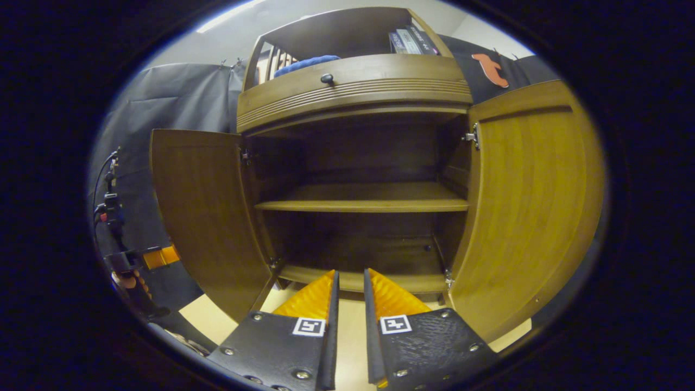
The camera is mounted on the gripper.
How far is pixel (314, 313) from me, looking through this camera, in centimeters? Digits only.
8.1
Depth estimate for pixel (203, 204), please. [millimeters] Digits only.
233
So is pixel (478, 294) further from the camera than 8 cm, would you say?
yes
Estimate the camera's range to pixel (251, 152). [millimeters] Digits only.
359
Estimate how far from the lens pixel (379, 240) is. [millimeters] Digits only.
662
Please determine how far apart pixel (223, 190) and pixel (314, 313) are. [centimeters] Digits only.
32.1
